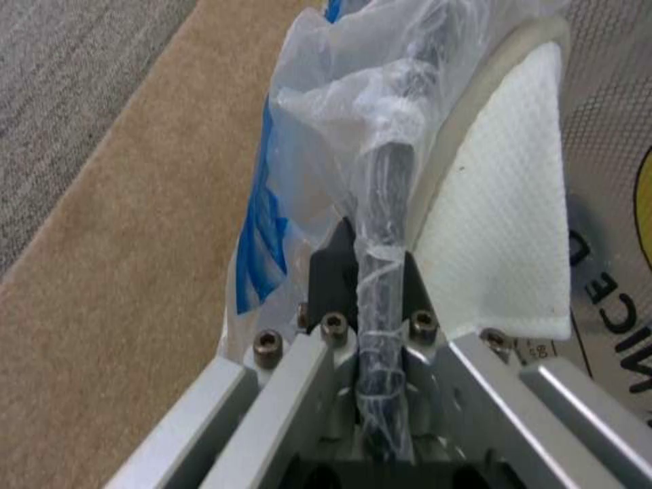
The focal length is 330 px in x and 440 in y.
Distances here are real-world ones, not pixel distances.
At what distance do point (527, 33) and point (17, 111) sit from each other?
0.52 m

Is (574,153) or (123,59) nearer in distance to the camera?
(574,153)

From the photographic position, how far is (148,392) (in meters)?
0.31

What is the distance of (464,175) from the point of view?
5.48 inches

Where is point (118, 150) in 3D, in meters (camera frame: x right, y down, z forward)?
(-0.248, -0.087, 0.391)

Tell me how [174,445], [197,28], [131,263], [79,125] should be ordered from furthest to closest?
[197,28], [79,125], [131,263], [174,445]

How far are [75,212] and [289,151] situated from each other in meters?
0.34

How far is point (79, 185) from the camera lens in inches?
14.48

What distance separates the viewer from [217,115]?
1.419 feet

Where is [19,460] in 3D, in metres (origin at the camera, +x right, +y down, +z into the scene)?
(-0.262, 0.136, 0.280)

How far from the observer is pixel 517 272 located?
16.3 centimetres

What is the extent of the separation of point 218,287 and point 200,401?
302 mm

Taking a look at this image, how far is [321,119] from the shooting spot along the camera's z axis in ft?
0.38

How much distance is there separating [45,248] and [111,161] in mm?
97

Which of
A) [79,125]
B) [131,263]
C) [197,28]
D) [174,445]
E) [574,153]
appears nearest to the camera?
[174,445]

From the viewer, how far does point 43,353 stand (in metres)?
0.31

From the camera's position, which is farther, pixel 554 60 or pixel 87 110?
pixel 87 110

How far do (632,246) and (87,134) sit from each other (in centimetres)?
51.5

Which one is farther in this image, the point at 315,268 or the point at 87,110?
the point at 87,110

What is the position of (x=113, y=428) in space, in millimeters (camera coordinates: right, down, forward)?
(-194, 124, 299)

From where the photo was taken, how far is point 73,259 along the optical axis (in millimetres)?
341

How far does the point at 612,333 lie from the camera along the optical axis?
0.20 metres

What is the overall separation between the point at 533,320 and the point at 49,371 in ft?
1.29
